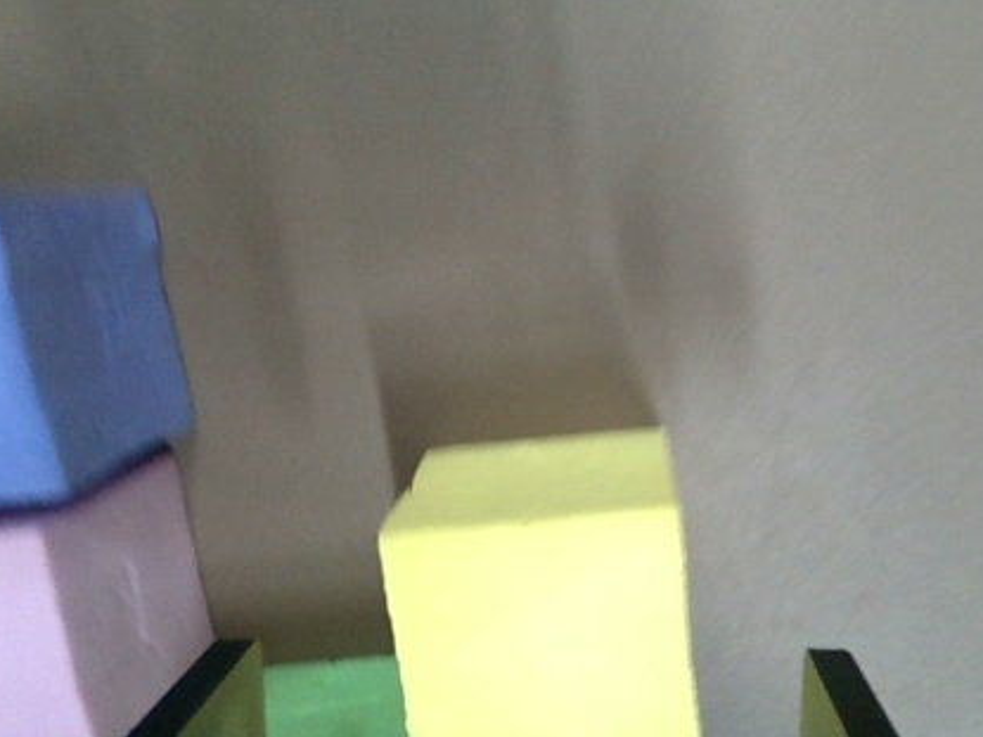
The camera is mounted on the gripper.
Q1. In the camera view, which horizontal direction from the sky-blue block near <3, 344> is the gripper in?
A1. Right.

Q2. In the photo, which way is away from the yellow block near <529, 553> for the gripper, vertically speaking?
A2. Down.

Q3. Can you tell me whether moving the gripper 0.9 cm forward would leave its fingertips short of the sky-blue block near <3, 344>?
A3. Yes.

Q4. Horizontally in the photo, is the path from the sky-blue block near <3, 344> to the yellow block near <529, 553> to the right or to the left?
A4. Right.

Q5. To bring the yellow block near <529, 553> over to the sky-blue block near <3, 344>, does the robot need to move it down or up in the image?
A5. Up.

